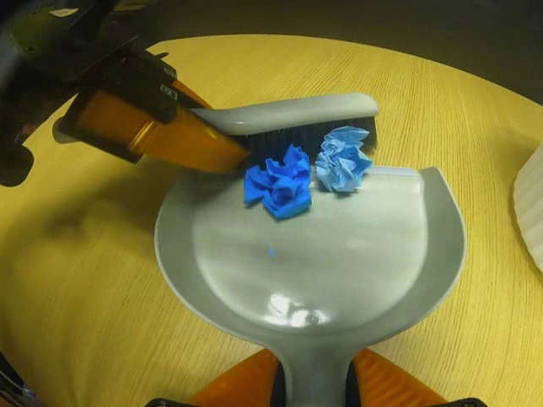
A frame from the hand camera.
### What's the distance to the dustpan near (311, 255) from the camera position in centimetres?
around 18 cm

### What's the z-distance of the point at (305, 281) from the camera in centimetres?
around 17 cm

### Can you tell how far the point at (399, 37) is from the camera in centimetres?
around 38 cm

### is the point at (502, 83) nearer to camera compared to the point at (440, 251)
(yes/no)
no

